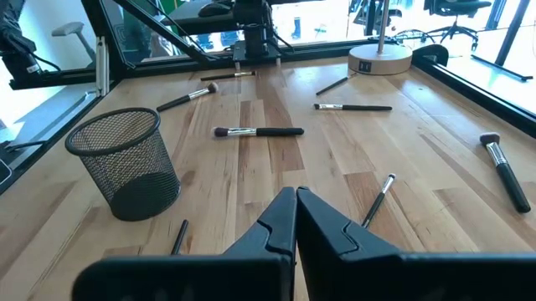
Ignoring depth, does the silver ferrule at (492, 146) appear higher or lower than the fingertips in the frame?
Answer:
higher
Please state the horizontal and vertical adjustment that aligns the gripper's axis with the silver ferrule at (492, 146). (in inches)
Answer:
10.6 in to the right, 2.4 in down
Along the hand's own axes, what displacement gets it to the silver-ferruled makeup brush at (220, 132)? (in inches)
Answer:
3.8 in to the left, 2.7 in down, 12.5 in forward
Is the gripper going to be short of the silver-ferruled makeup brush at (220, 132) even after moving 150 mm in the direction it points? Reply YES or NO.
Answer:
YES
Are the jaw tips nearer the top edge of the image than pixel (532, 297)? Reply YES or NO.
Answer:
YES
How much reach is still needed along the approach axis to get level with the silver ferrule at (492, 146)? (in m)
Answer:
around 0.229 m
